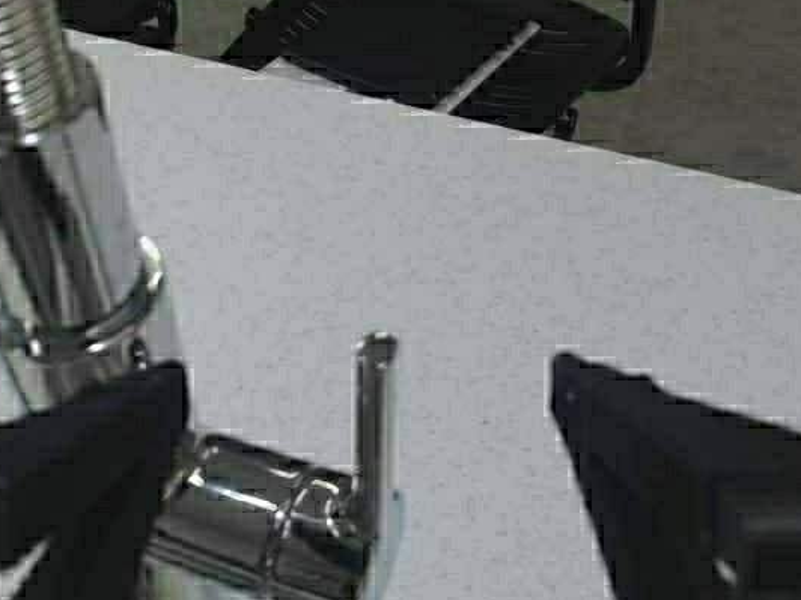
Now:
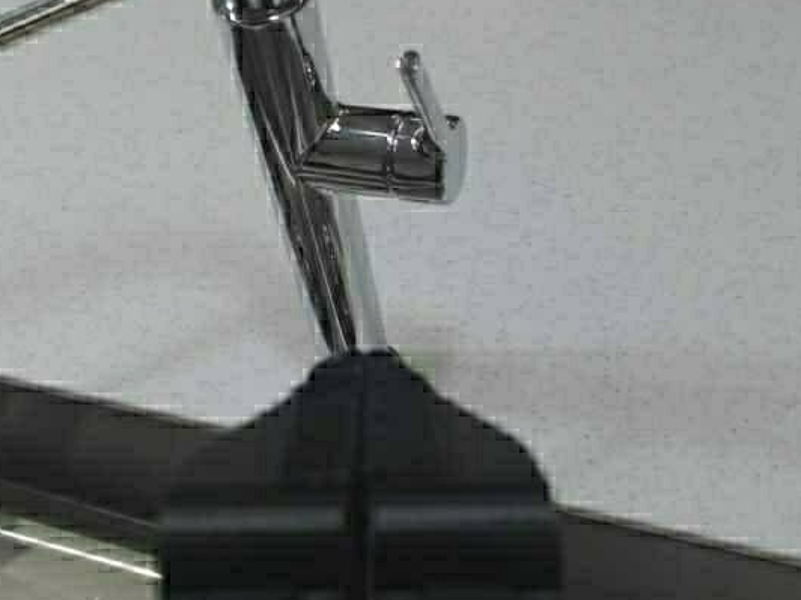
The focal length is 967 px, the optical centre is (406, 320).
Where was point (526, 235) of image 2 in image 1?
[473, 505]
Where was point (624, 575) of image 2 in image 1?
out of view
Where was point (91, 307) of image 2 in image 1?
out of view
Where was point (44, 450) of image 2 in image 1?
out of view
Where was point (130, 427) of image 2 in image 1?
out of view
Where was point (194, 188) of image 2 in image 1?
hidden
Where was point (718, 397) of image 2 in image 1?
out of view
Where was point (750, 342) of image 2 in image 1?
out of view
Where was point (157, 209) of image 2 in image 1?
out of view
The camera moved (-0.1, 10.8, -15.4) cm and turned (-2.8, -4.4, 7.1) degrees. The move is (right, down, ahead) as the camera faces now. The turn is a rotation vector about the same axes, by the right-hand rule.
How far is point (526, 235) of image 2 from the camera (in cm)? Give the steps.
In image 1: (473, 505)
Lens distortion: small
Without the rotation = (473, 505) rotated by (2.8, 4.4, -7.1) degrees = (567, 444)
Shift in y = 444 - 235 = 209 px
Pixels from centre = 444 - 320 = 124 px
Depth = (focal length * move down - pixels from centre * move ahead) / shift = (967 * 10.8 - 124 * (-15.4)) / 209 = (10443.6 - (-1909.6)) / 209 = 12353.2 / 209 = 59.1 cm
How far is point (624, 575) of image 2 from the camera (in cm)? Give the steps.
In image 1: out of view, so can't triangulate
Depth ~ 52.1 cm
